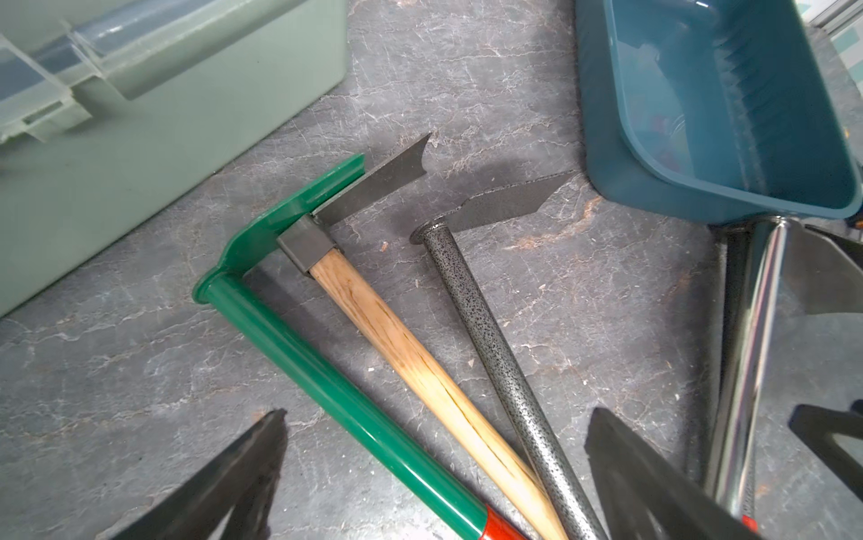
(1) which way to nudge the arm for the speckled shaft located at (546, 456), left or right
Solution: Right
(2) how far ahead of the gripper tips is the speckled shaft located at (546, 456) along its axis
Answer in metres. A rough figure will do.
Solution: 0.06 m
